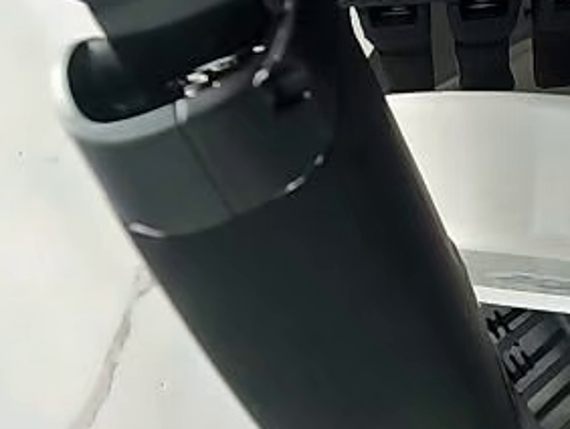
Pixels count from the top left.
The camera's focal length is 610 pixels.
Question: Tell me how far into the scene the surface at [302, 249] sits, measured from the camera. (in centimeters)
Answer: 5.9

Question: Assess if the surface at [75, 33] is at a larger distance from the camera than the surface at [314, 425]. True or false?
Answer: True

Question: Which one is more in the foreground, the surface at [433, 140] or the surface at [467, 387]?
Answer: surface at [467, 387]

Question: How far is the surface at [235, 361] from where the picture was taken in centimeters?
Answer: 6.8

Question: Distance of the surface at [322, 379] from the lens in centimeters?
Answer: 6.7

